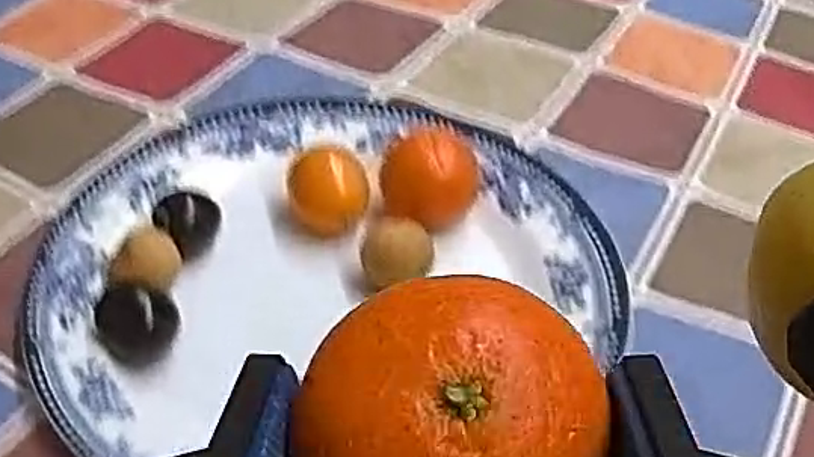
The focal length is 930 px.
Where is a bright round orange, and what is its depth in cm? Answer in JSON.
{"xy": [447, 415], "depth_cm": 9.8}
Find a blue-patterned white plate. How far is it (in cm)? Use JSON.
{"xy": [272, 287], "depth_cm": 33.6}
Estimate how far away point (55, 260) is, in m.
0.322
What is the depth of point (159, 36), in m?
0.478
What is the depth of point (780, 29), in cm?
53.9
